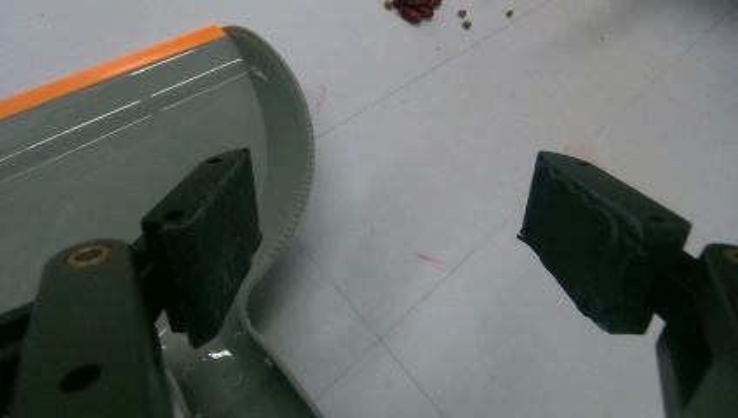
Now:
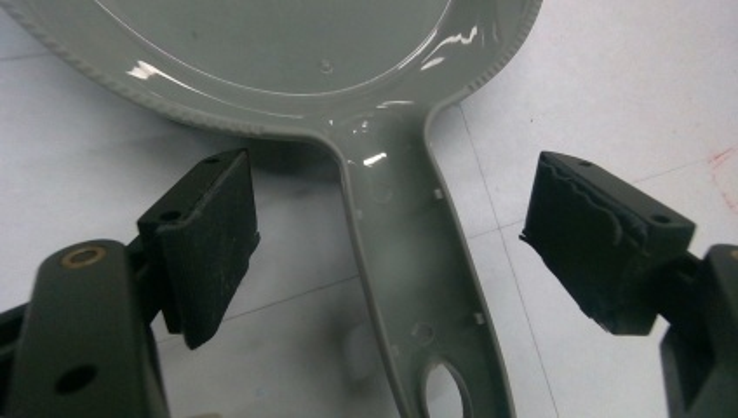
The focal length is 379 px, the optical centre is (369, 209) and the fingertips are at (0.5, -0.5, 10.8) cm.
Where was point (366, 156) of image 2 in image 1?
[214, 351]
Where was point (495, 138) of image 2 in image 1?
[346, 262]
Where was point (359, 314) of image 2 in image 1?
out of view
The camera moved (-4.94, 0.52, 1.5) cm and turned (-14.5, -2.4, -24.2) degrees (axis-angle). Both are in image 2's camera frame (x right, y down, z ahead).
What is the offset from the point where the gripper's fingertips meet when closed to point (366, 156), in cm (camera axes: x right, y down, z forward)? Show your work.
Match in image 1: (214, 351)
Lens distortion: small
With the camera's turn undone = (214, 351) rotated by (14.5, 2.4, 24.2) degrees = (215, 183)
Parallax in x = 215 - 366 = -151 px
Pixels from centre = 215 - 369 = -154 px
Depth = (focal length × move right - pixels from centre × move ahead) / parallax = (379 × (-4.94) - (-154) × 1.5) / (-151) = (-1872.26 - (-231)) / (-151) = -1641.26 / (-151) = 10.9 cm
Right of the camera = (x - centre x) × depth / focal length = (366 - 369) × 10.9 / 379 = -0.1 cm
Down from the camera = (y - centre y) × depth / focal length = (156 - 209) × 10.9 / 379 = -1.5 cm
From the fingertips = (right, down, depth) - fingertips = (-0.1, -1.5, 10.9) - (0.5, -0.5, 10.8) = (-0.6, -1.0, 0.1) cm
Between the fingers? yes
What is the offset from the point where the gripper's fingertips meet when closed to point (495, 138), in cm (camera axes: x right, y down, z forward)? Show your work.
Match in image 1: (346, 262)
Lens distortion: small
With the camera's turn undone = (346, 262) rotated by (14.5, 2.4, 24.2) degrees = (362, 158)
Parallax in x = 362 - 495 = -133 px
Pixels from centre = 362 - 369 = -7 px
Depth = (focal length × move right - pixels from centre × move ahead) / parallax = (379 × (-4.94) - (-7) × 1.5) / (-133) = (-1872.26 - (-10.5)) / (-133) = -1861.76 / (-133) = 14.0 cm
Right of the camera = (x - centre x) × depth / focal length = (495 - 369) × 14.0 / 379 = 4.7 cm
Down from the camera = (y - centre y) × depth / focal length = (138 - 209) × 14.0 / 379 = -2.6 cm
From the fingertips = (right, down, depth) - fingertips = (4.7, -2.6, 14.0) - (0.5, -0.5, 10.8) = (4.2, -2.1, 3.2) cm
Between the fingers? no
